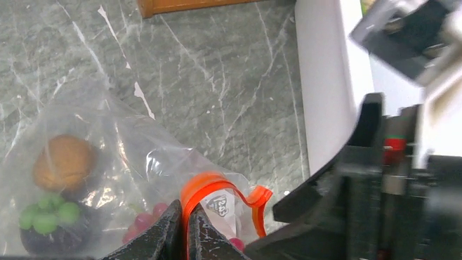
**What's the orange-brown round fruit seen at column 64, row 165's width?
(1) 105 millimetres
(2) 56 millimetres**
2

**How far does the orange-brown round fruit seen at column 64, row 165 lie from the point of view of this shot?
(1) 341 millimetres
(2) 240 millimetres**
1

